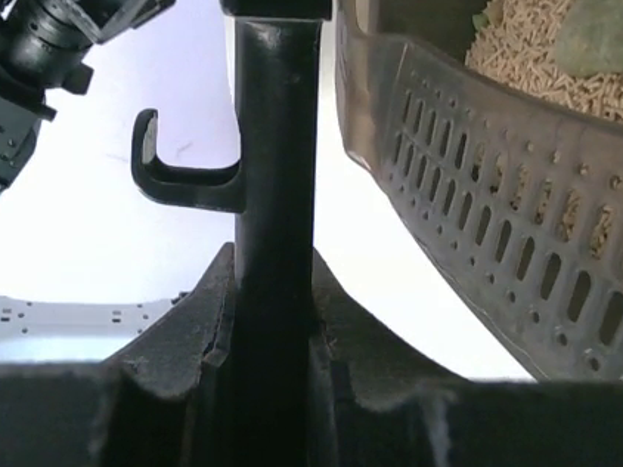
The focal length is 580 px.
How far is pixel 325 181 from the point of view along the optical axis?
0.555 m

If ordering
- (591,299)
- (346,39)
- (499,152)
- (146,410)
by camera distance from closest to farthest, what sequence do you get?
(146,410), (591,299), (499,152), (346,39)

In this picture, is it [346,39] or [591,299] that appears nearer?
[591,299]

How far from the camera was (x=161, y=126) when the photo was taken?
85.7 cm

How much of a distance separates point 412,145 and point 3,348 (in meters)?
0.490

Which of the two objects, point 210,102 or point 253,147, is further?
point 210,102

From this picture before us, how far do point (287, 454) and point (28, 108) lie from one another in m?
0.375

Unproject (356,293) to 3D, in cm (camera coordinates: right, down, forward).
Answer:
(3.8, 5.0, 50.1)

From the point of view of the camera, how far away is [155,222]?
35.65 inches

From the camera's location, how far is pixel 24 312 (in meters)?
0.571

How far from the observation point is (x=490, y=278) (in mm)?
166

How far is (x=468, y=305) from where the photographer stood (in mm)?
180

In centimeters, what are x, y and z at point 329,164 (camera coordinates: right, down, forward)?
(1.7, -6.4, 53.4)

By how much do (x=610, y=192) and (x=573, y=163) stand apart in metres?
0.013

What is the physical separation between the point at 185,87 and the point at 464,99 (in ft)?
2.395

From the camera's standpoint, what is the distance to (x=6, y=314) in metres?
0.565

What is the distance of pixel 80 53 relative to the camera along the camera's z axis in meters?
0.387

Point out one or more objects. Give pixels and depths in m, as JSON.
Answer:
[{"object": "scoop", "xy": [275, 175], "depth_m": 0.087}]
